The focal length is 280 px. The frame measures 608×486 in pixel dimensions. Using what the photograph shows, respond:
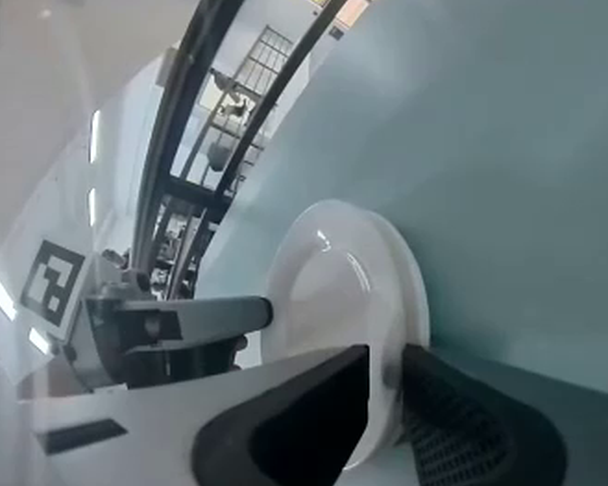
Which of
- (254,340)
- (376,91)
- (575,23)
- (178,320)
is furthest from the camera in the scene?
(254,340)

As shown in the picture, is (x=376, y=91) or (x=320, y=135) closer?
(x=376, y=91)

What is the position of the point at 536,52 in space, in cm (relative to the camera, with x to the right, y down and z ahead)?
(11.7, -10.0, 9.2)

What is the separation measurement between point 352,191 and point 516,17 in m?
0.174

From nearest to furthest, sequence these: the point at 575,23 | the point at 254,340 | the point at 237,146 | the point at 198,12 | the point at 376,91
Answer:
1. the point at 575,23
2. the point at 376,91
3. the point at 254,340
4. the point at 198,12
5. the point at 237,146

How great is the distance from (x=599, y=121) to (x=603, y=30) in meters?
0.056

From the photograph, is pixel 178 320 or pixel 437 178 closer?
pixel 437 178

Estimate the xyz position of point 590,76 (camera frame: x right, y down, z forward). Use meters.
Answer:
(0.120, -0.072, 0.066)

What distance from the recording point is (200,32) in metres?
0.513

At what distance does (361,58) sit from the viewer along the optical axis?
0.969ft

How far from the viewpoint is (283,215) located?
0.345 m

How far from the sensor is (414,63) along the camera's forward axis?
0.628 feet

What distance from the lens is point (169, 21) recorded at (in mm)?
4036

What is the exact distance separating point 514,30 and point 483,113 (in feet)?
0.212

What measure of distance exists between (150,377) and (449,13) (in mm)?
359

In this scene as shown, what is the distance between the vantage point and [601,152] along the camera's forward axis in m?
0.063

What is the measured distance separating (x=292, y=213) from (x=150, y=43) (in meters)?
5.021

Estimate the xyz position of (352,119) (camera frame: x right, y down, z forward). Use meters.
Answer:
(0.044, -0.124, 0.261)

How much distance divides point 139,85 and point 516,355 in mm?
6246

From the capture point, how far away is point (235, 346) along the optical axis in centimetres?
20.8

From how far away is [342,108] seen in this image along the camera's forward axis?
0.292 metres

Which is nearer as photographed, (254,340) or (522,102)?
(522,102)

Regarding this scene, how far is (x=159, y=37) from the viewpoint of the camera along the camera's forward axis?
148.66 inches
